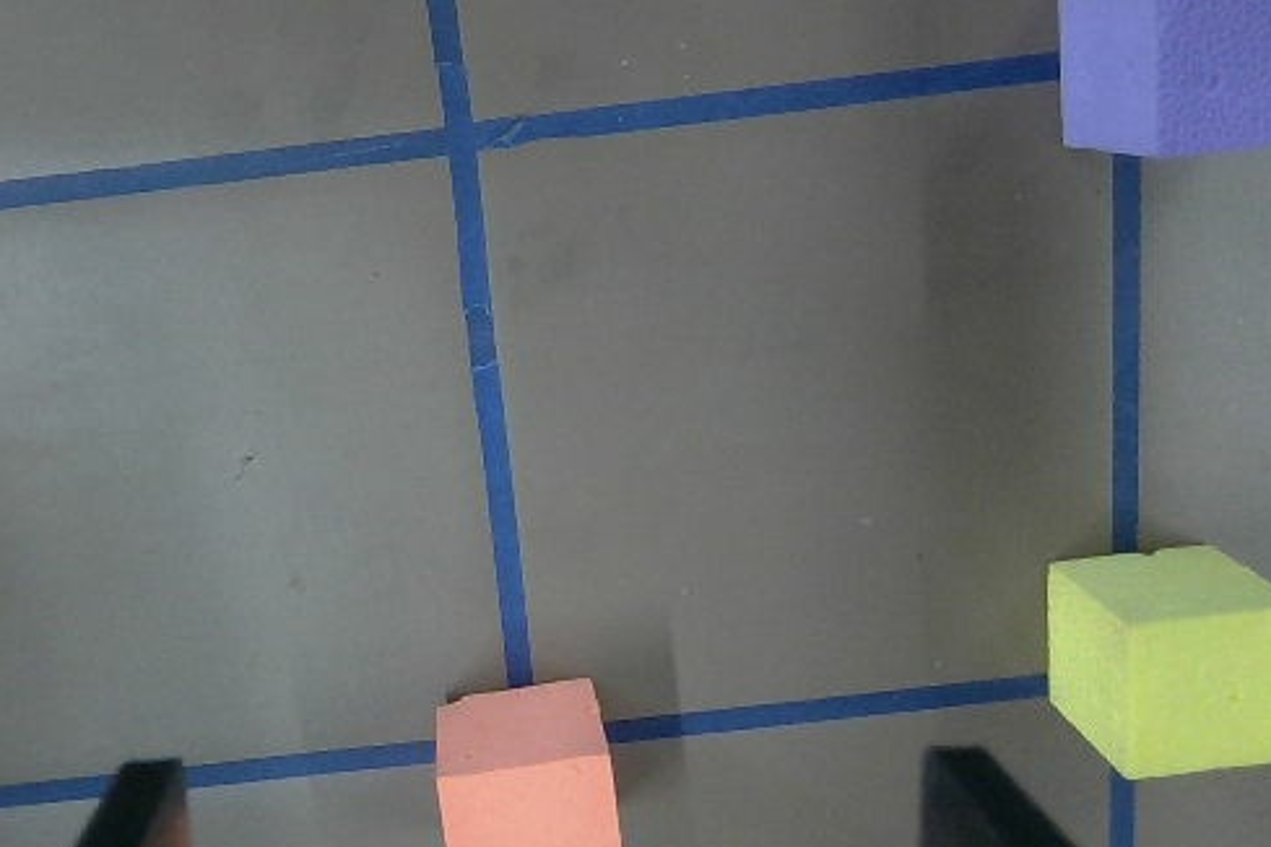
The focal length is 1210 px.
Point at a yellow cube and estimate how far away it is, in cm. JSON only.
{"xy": [1165, 643], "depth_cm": 40.9}
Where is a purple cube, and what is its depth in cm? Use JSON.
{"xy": [1170, 48], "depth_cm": 36.5}
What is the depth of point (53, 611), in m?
0.471
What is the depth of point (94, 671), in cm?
47.7
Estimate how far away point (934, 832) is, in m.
0.141
